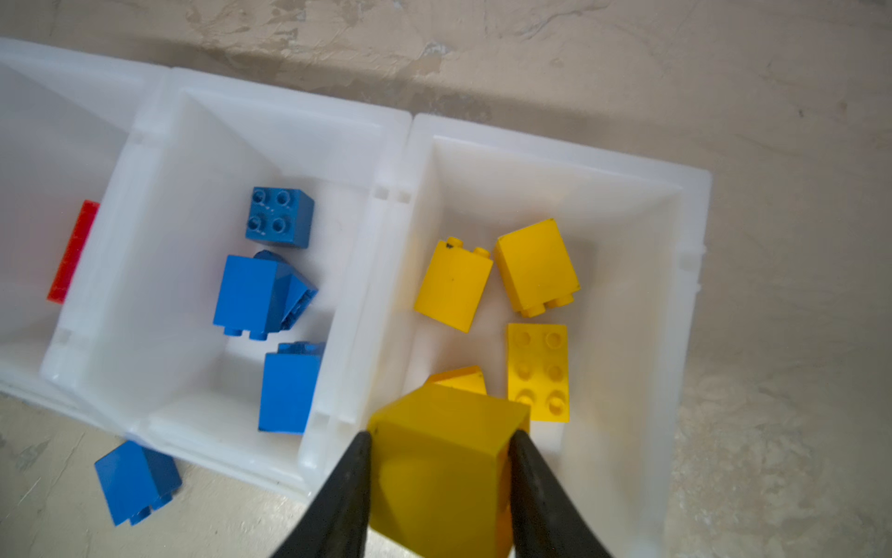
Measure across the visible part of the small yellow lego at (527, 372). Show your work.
Actual size ≈ 3.2 cm
Endpoints: (506, 373), (567, 372)
Apparent size = sqrt((567 - 506)^2 + (373 - 372)^2) = 61 px
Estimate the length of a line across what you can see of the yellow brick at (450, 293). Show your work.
Actual size ≈ 3.8 cm
Endpoints: (440, 321), (466, 250)
Apparent size = sqrt((466 - 440)^2 + (321 - 250)^2) = 76 px
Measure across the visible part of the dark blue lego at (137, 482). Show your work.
Actual size ≈ 4.3 cm
Endpoints: (115, 449), (156, 510)
Apparent size = sqrt((156 - 115)^2 + (510 - 449)^2) = 73 px
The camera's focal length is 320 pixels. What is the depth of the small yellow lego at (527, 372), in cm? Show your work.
Depth = focal length * actual size / apparent size = 320 * 3.2 / 61 = 16.8 cm
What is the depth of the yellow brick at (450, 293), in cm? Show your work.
Depth = focal length * actual size / apparent size = 320 * 3.8 / 76 = 16.0 cm
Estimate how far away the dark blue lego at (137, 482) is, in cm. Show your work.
Depth = focal length * actual size / apparent size = 320 * 4.3 / 73 = 18.8 cm
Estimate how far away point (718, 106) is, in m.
0.203
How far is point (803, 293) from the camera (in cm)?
18.3
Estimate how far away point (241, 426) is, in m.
0.170
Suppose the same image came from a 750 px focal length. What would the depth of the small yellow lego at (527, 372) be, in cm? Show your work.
Depth = focal length * actual size / apparent size = 750 * 3.2 / 61 = 39.3 cm
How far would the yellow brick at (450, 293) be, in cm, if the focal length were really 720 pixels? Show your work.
Depth = focal length * actual size / apparent size = 720 * 3.8 / 76 = 36.0 cm
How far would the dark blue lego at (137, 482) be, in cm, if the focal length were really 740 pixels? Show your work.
Depth = focal length * actual size / apparent size = 740 * 4.3 / 73 = 43.6 cm
